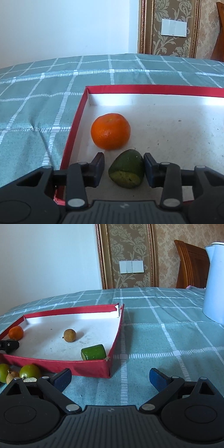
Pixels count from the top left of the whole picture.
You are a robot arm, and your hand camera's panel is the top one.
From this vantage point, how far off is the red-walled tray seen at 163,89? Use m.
That's 0.258 m.
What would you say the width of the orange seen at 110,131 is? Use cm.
My estimate is 4.4 cm.
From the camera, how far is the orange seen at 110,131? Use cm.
About 16.7 cm from the camera.
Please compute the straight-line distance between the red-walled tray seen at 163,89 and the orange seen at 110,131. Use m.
approx 0.133 m
